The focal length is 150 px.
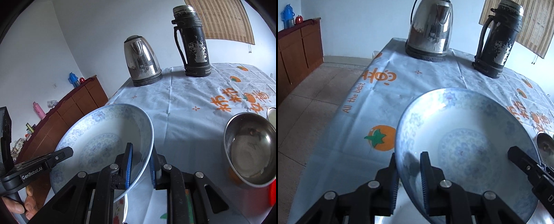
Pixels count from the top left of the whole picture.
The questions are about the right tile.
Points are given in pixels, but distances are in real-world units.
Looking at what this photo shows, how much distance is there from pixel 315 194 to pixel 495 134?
0.866 feet

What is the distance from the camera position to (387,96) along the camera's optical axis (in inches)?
12.16

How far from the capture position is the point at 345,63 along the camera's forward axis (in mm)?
1971

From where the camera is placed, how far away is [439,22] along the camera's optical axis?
0.406m

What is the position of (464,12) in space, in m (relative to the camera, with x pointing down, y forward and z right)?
(-1.169, 1.329, 0.571)

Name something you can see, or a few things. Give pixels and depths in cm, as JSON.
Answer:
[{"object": "worn black thermos", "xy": [499, 38], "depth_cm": 41.1}, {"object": "steel kettle", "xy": [430, 29], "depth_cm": 42.7}, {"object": "tablecloth", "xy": [403, 91], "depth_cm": 33.2}]

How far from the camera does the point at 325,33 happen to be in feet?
5.291

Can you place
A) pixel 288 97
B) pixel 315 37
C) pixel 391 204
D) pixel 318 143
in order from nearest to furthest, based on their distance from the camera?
pixel 391 204 < pixel 318 143 < pixel 288 97 < pixel 315 37

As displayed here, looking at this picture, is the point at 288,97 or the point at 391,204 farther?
the point at 288,97

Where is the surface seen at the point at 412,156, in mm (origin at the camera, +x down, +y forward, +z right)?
(40, 126, -3)

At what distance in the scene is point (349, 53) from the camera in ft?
6.134

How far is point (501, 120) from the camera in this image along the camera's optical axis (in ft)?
0.585

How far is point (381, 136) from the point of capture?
235 millimetres

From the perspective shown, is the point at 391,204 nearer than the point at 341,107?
Yes

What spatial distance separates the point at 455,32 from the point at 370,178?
1.800 meters

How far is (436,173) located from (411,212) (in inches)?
4.13

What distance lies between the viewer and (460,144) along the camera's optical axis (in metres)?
0.157

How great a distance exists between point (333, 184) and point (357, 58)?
83.40 inches
